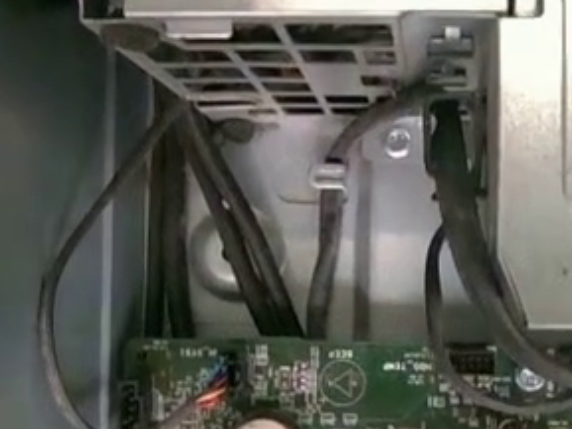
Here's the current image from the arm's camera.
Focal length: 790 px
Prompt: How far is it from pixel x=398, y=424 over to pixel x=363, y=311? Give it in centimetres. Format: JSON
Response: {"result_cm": 3.5}

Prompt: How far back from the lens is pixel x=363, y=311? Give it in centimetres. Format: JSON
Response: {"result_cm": 22.5}

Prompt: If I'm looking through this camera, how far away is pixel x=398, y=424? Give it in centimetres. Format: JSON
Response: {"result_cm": 20.7}

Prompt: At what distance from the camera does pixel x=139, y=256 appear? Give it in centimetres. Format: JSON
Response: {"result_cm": 23.4}

